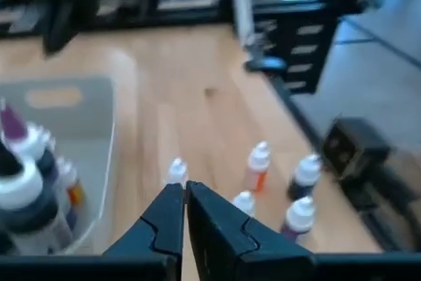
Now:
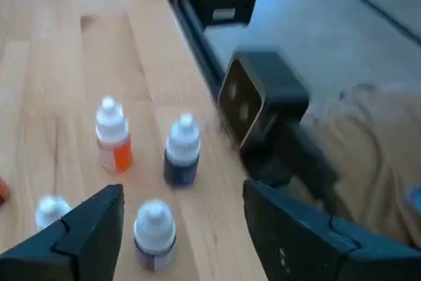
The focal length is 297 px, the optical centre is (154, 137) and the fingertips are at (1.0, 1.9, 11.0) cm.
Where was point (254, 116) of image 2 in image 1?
[350, 159]
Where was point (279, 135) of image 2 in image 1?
[370, 171]
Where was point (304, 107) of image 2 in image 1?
[386, 154]
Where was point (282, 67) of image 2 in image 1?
[368, 129]
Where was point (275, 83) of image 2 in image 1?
[365, 139]
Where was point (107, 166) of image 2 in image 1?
[250, 186]
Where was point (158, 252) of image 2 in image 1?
[303, 230]
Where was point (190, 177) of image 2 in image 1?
[309, 195]
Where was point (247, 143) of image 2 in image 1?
[346, 176]
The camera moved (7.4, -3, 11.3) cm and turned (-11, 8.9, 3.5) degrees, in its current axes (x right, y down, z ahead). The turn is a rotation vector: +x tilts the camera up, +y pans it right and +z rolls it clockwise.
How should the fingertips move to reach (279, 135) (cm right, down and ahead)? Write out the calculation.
Match in image 1: (370, 171)
Lens distortion: small
Without the rotation = (370, 171) rotated by (11, -8.9, -3.5) degrees = (306, 102)
Parallax in y = 102 - 135 = -33 px
Pixels from centre = 102 - 137 = -35 px
Depth = (focal length · move down - pixels from centre · move ahead) / parallax = (297 · (-3) - (-35) · 11.3) / (-33) = (-891 - (-395.5)) / (-33) = -495.5 / (-33) = 15.0 cm
Right of the camera = (x - centre x) · depth / focal length = (279 - 154) · 15.0 / 297 = 6.3 cm
Down from the camera = (y - centre y) · depth / focal length = (135 - 137) · 15.0 / 297 = -0.1 cm
From the fingertips = (right, down, depth) - fingertips = (6.3, -0.1, 15.0) - (1.0, 1.9, 11.0) = (5.3, -2.0, 4.0) cm
Between the fingers? no
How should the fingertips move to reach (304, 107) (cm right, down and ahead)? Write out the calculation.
Match in image 1: (386, 154)
Lens distortion: small
Without the rotation = (386, 154) rotated by (11, -8.9, -3.5) degrees = (320, 86)
Parallax in y = 86 - 107 = -21 px
Pixels from centre = 86 - 137 = -51 px
Depth = (focal length · move down - pixels from centre · move ahead) / parallax = (297 · (-3) - (-51) · 11.3) / (-21) = (-891 - (-576.3)) / (-21) = -314.7 / (-21) = 15.0 cm
Right of the camera = (x - centre x) · depth / focal length = (304 - 154) · 15.0 / 297 = 7.6 cm
Down from the camera = (y - centre y) · depth / focal length = (107 - 137) · 15.0 / 297 = -1.5 cm
From the fingertips = (right, down, depth) - fingertips = (7.6, -1.5, 15.0) - (1.0, 1.9, 11.0) = (6.6, -3.4, 4.0) cm
Between the fingers? no
